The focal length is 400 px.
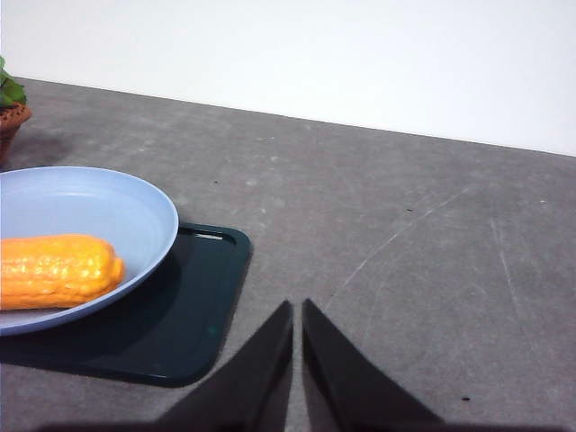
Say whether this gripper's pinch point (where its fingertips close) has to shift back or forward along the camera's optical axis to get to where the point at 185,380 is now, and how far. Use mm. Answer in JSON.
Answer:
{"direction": "forward", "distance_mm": 117}

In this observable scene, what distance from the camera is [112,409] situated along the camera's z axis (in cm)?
22.3

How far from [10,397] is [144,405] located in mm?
72

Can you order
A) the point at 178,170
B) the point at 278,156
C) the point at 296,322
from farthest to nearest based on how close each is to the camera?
the point at 278,156
the point at 178,170
the point at 296,322

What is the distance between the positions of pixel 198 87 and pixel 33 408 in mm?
559

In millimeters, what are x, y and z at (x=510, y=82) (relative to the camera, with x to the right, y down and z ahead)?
(333, -205, 631)

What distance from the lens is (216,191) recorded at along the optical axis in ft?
1.458

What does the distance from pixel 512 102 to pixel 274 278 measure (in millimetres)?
532

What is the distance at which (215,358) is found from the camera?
0.845 ft

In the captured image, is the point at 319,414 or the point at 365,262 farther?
the point at 365,262

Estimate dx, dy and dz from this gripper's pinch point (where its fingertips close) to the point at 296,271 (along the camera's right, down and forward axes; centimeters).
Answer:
(0.0, 1.8, 21.9)

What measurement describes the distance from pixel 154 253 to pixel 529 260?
348mm

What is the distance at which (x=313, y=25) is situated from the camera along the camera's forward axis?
61.4cm

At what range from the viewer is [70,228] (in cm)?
34.5

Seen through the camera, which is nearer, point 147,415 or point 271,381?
point 271,381

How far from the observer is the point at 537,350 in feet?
0.972

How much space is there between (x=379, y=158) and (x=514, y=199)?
18.1cm

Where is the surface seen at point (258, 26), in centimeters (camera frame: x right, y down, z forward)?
(-5.6, -28.7, 62.1)

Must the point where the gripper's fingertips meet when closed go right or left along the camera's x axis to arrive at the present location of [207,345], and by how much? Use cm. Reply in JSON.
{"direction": "left", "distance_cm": 5.7}

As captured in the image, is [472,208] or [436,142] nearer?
[472,208]

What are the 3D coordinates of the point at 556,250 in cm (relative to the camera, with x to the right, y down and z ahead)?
(26.8, 3.7, 41.8)

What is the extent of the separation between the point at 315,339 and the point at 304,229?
30.6cm

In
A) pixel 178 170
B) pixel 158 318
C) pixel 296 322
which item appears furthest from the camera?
pixel 178 170

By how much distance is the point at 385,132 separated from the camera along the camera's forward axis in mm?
689

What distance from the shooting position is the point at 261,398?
7.1 cm

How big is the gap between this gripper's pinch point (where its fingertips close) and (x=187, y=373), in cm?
14.8

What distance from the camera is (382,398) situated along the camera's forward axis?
0.071 metres
